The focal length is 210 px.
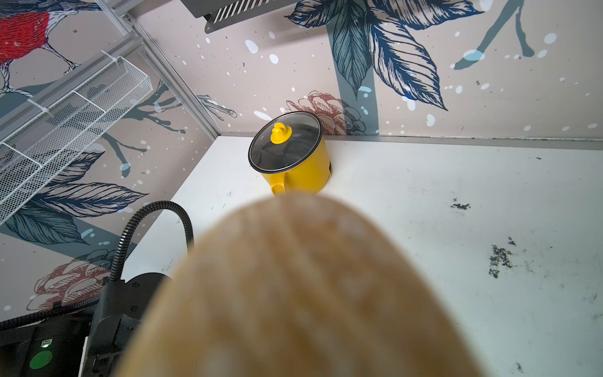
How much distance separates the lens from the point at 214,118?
0.819 meters

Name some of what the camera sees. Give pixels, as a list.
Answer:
- handle (293, 294)

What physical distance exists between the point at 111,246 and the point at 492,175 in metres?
0.980

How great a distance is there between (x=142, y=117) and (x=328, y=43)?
1.975 feet

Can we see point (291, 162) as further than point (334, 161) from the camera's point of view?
No

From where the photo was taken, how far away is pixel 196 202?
0.649 metres

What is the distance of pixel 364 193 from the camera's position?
1.505 feet

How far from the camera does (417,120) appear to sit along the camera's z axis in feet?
1.612

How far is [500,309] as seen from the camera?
288 mm

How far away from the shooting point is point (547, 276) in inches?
11.38

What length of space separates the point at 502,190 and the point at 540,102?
0.533ft

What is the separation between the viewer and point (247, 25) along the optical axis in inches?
19.22

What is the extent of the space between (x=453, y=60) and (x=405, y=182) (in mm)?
220

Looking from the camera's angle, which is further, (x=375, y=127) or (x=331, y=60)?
(x=375, y=127)

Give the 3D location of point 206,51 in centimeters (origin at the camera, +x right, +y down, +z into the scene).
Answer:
(-26.3, -35.1, 59.4)

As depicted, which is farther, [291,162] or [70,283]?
[70,283]

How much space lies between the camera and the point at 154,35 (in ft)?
2.026

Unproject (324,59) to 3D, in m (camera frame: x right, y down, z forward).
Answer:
(0.056, -0.266, 0.478)
